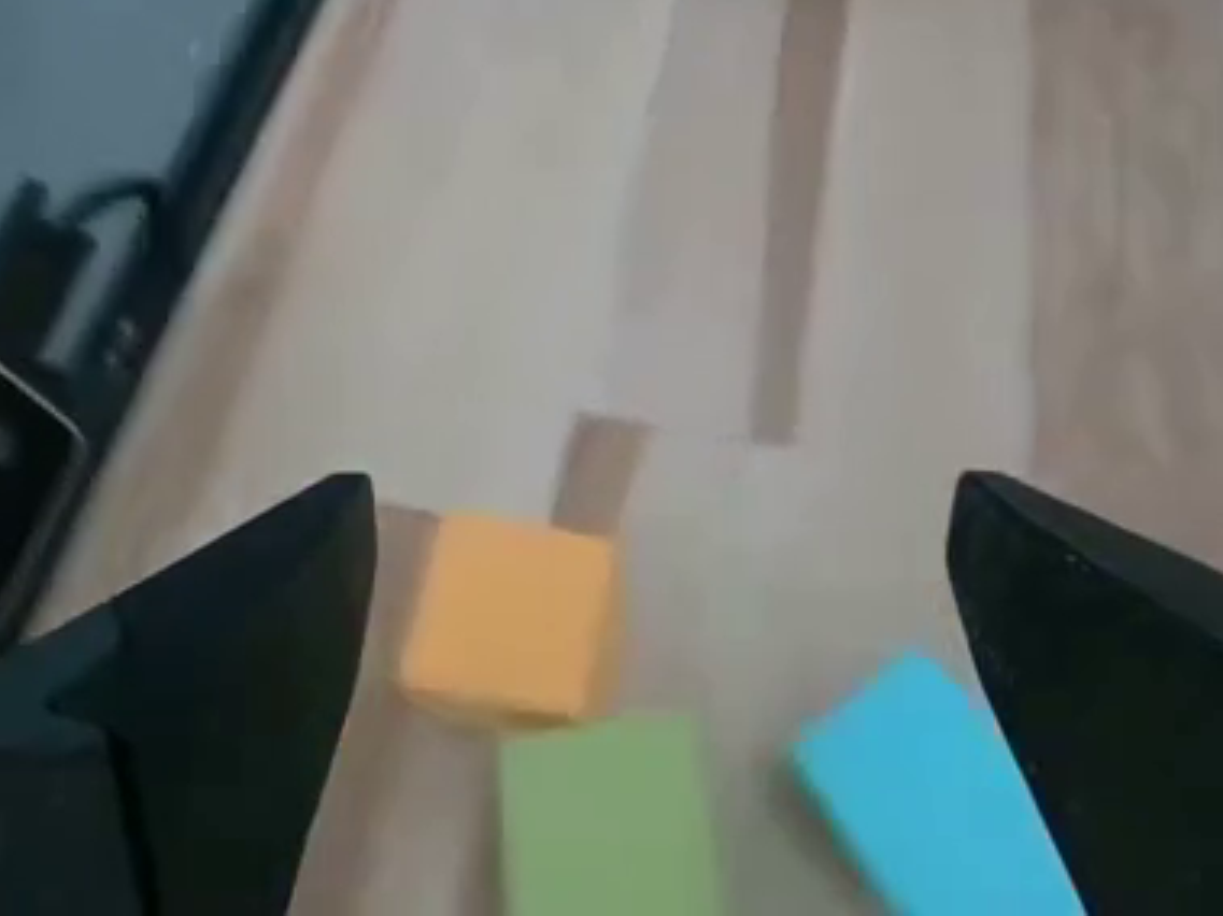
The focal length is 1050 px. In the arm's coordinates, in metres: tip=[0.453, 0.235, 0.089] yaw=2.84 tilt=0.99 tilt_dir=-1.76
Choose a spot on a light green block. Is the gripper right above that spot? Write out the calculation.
Light green block: pixel (601, 785)
Spot straight below the gripper: (715, 745)
Gap right in the picture ≈ -0.015 m
Gap up in the picture ≈ -0.012 m
Picture right, in the arm's axes = (cos(yaw), sin(yaw)) = (cos(2.84), sin(2.84)) = (-0.955, 0.297)
Picture up, in the arm's axes = (-sin(yaw), cos(yaw)) = (-0.297, -0.955)
Move = gap right · picture right + gap up · picture up = -0.015 · (-0.955, 0.297) + (-0.012) · (-0.297, -0.955) = (0.018, 0.007) m
Target = tip + move = (0.453, 0.235) + (0.018, 0.007) = (0.471, 0.242) m
Length of the move = √(0.018² + 0.007²) = 0.019 m
Lined up (within 0.02 m)? 0.019 < 0.02, so yes
